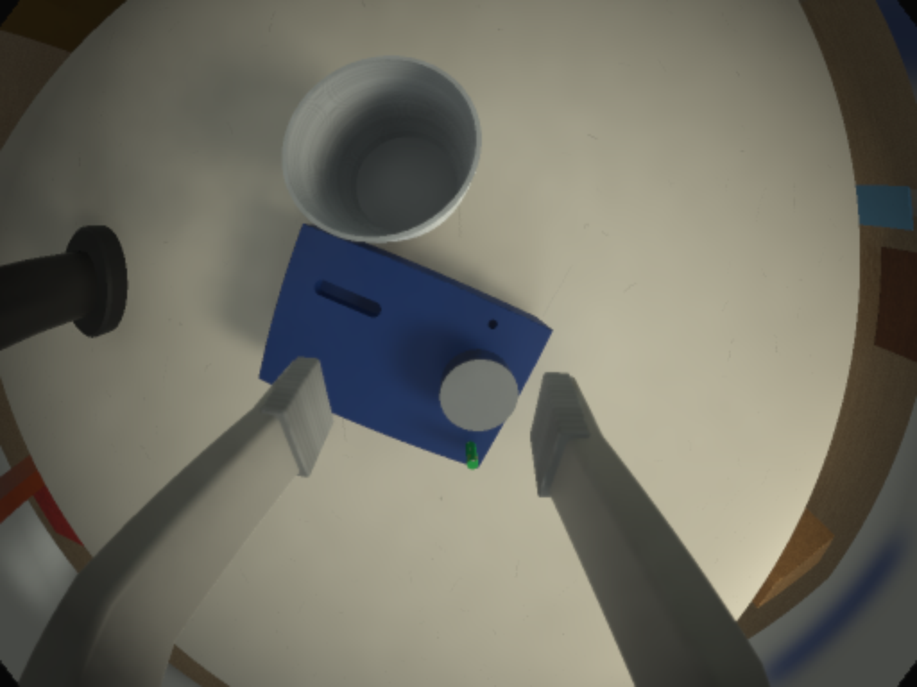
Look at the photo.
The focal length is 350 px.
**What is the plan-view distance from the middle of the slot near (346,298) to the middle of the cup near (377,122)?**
about 0.062 m

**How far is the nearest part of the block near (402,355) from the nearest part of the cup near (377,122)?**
about 0.006 m

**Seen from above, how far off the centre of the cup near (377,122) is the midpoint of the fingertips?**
about 0.079 m

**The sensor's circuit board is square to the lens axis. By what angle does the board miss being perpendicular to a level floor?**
about 74°

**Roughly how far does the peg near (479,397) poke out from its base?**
about 0.015 m

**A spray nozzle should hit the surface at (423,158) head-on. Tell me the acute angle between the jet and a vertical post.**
about 0°

